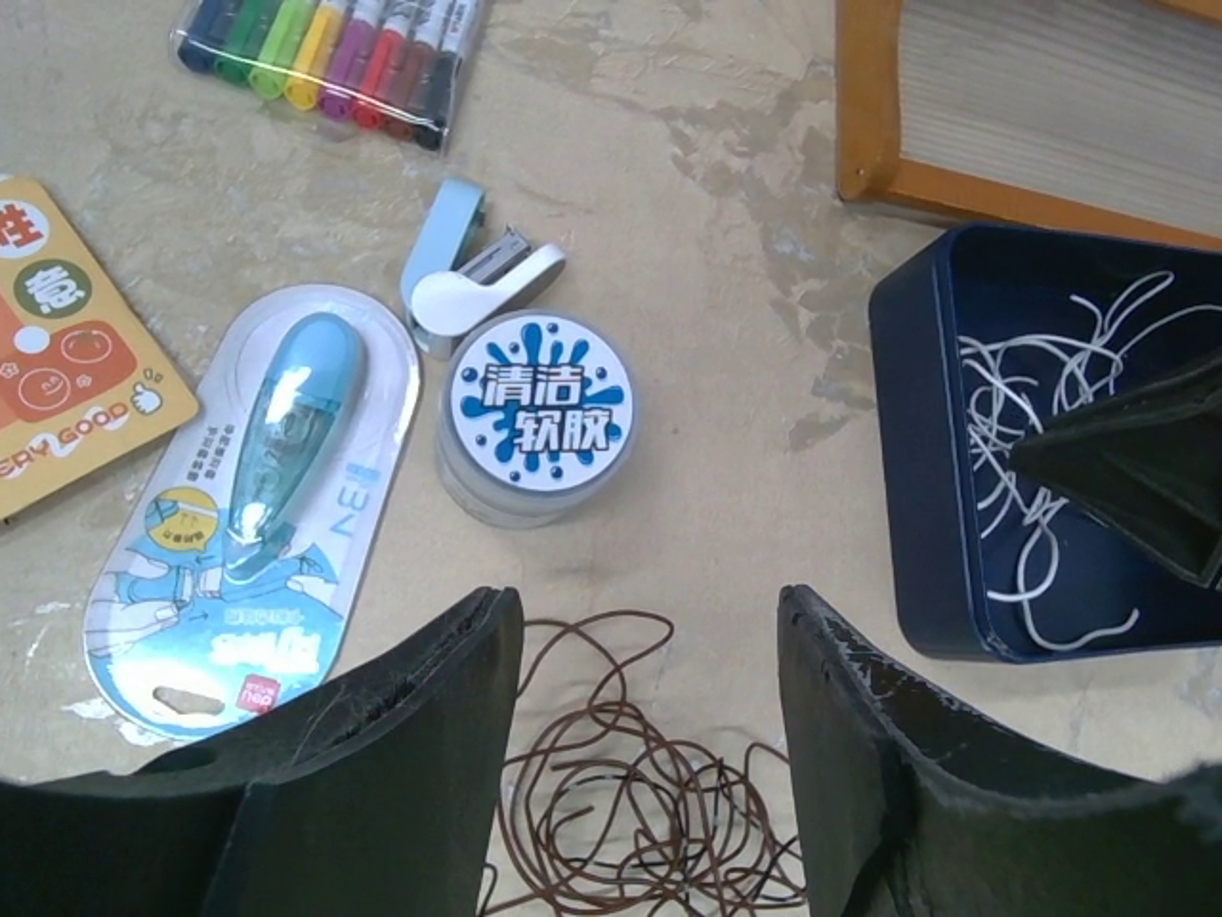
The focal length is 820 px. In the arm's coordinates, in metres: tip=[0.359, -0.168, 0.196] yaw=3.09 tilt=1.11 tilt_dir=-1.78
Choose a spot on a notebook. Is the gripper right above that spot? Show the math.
Notebook: at (27, 383)
Going straight down, the gripper lands at: (522, 643)
Offset right in the picture ≈ -0.170 m
Offset up in the picture ≈ 0.080 m
Picture right, in the arm's axes = (cos(yaw), sin(yaw)) = (cos(3.09), sin(3.09)) = (-0.999, 0.052)
Picture up, in the arm's axes = (-sin(yaw), cos(yaw)) = (-0.052, -0.999)
Move = offset right × picture right + offset up × picture up = -0.170 × (-0.999, 0.052) + 0.080 × (-0.052, -0.999) = (0.166, -0.089) m
New position = tip + move = (0.359, -0.168) + (0.166, -0.089) = (0.525, -0.257) m
Distance to move = √(0.166² + (-0.089)²) = 0.188 m
Lined up (within 0.02 m)? 0.188 ≥ 0.02, so no
